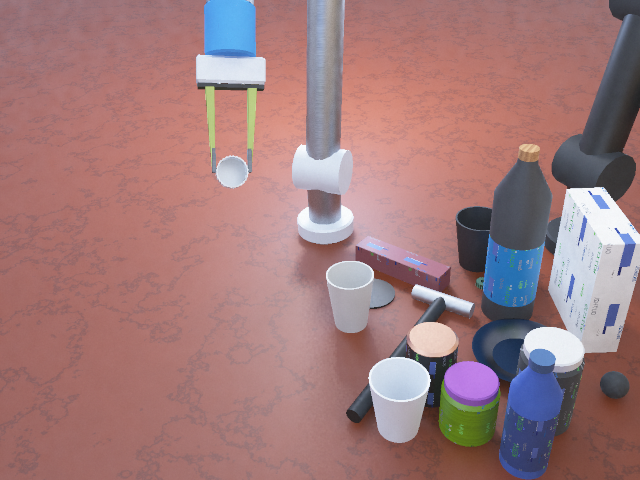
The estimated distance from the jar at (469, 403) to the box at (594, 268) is 11.6 inches.
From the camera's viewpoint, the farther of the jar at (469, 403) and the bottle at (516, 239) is the bottle.
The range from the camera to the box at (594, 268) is 37.8 inches.
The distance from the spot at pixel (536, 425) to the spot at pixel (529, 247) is 12.5 inches.
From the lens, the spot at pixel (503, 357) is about 40.7 inches away.
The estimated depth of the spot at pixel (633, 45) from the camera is 41.8 inches.
